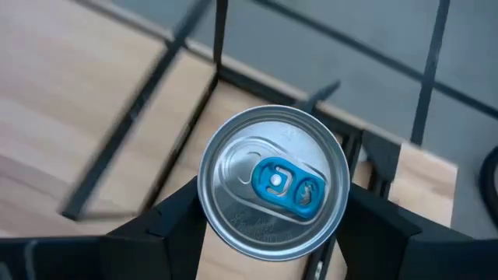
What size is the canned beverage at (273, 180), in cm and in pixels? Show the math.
True size ≈ 5.3 cm
Edge pixels: (258, 258), (288, 106)
Apparent size = √((288 - 258)² + (258 - 106)²) = 155 px
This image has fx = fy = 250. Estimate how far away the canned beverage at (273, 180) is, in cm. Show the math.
Distance from the camera = focal length · true size / apparent size = 250 · 5.3 / 155 = 8.5 cm
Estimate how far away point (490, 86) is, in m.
1.638
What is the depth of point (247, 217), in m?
0.086
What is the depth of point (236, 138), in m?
0.090
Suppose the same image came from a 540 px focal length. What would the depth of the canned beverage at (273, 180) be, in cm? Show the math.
Distance from the camera = focal length · true size / apparent size = 540 · 5.3 / 155 = 18.5 cm
